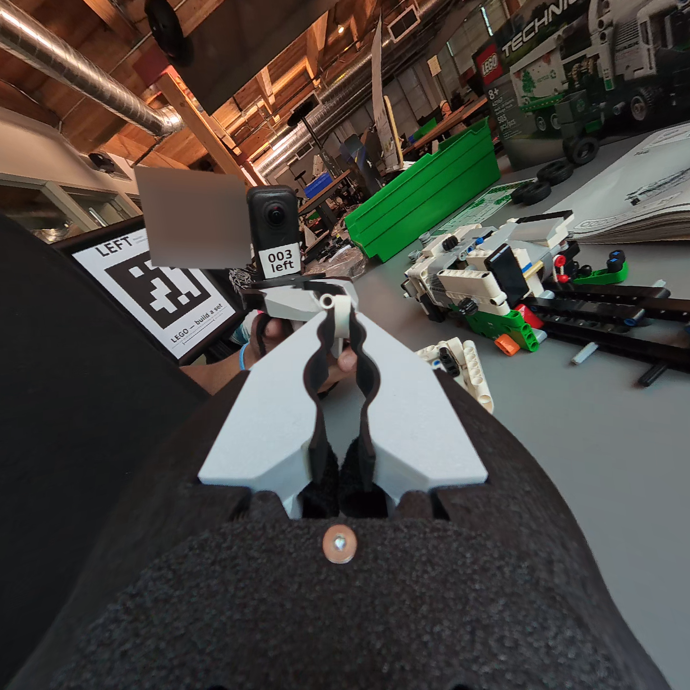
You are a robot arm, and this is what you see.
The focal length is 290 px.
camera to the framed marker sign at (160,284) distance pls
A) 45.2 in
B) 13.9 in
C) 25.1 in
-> C)
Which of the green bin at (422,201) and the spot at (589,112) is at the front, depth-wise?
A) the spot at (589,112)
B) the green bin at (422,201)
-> A)
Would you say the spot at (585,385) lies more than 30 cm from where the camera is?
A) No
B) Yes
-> A)
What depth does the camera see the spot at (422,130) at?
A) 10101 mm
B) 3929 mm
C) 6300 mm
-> B)
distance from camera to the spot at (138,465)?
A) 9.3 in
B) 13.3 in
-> A)
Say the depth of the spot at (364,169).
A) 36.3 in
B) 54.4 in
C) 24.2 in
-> B)
